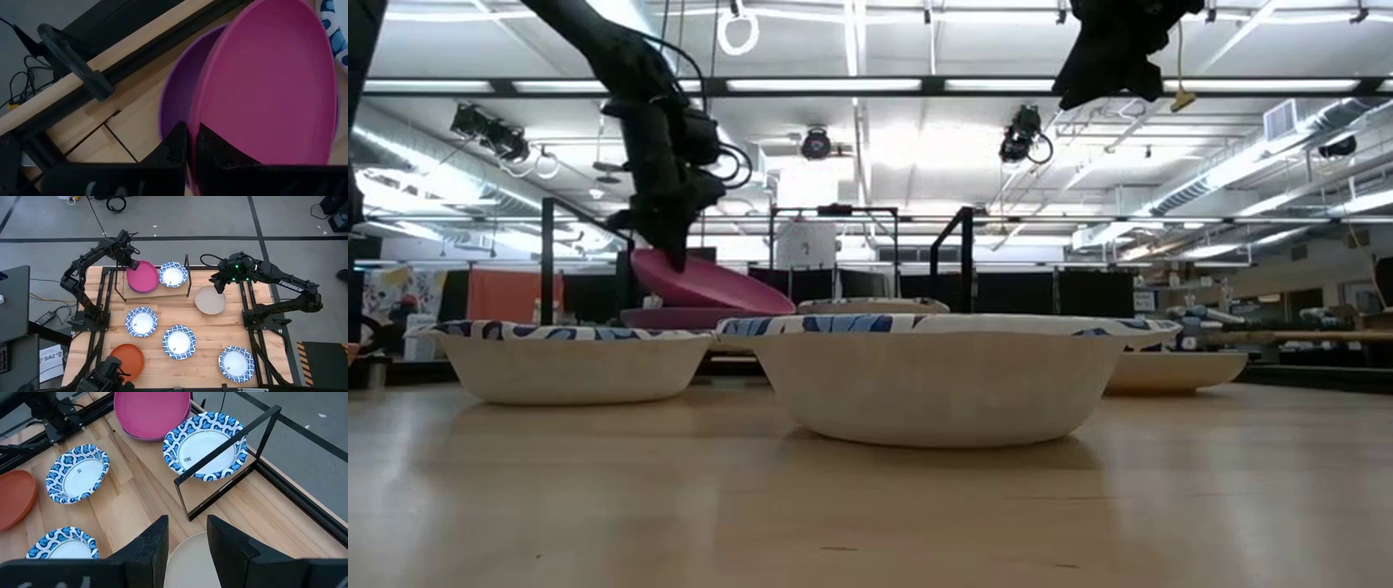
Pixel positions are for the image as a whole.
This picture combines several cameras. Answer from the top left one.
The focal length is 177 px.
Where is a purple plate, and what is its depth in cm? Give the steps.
Position in the image: (177, 103)
Edge pixels: (161, 139), (205, 34)
Size in the image = √((205 - 161)² + (139 - 34)²) = 114 px
Physical size ≈ 10.8 cm
Distance from the camera = focal length · physical size / size in the image = 177 · 10.8 / 114 = 16.8 cm
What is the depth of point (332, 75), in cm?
17.8
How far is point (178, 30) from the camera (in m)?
0.218
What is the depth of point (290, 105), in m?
0.170
